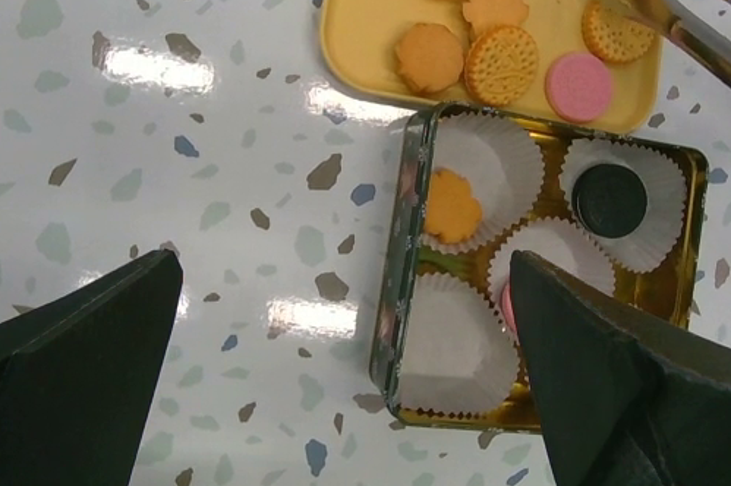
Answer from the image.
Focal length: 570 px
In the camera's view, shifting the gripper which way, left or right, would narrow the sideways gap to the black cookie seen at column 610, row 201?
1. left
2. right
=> 2
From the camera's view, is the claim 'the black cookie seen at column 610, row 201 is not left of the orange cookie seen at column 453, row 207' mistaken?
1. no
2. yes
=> 1
